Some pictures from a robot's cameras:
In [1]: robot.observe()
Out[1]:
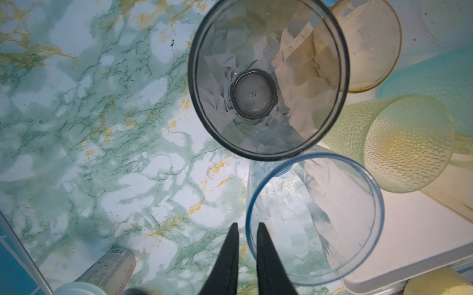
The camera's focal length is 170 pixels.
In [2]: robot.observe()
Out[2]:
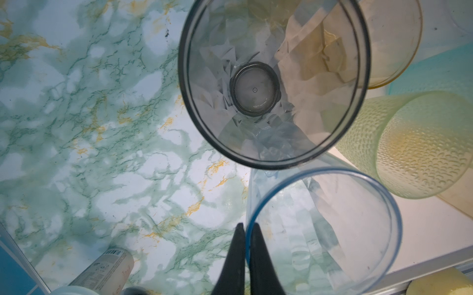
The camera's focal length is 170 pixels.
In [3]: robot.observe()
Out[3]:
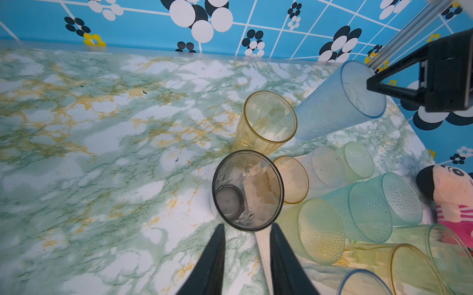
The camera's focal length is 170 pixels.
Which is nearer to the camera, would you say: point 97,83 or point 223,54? point 97,83
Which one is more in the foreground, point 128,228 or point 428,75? point 428,75
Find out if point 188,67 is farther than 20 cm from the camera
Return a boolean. true
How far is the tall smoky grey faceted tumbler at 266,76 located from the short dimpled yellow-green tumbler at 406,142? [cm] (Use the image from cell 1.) 15
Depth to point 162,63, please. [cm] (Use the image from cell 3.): 39
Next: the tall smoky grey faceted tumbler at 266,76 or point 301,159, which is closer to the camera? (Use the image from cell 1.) point 301,159
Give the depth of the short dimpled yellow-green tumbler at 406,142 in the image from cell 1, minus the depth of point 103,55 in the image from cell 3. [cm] -22
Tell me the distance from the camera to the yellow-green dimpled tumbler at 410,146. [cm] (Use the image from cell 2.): 12
